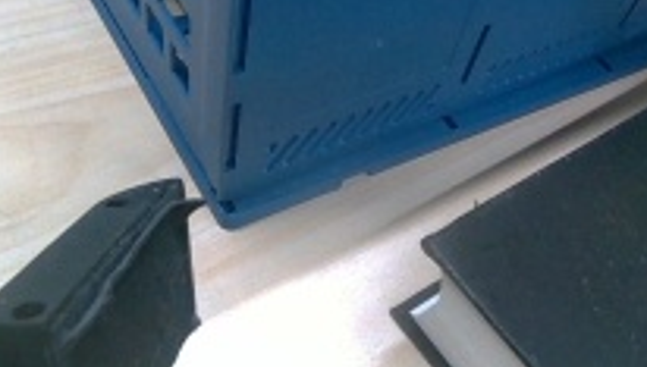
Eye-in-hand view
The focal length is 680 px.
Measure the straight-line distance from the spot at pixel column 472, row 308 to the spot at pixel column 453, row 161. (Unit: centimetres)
It's about 8.3 cm.
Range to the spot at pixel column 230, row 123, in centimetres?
That's 17.0 cm.
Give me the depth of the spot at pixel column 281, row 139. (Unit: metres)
The depth is 0.186 m.
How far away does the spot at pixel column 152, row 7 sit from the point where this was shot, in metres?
Close to 0.189 m.
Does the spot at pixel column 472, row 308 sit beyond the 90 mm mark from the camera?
yes
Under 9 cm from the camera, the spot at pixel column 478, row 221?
no
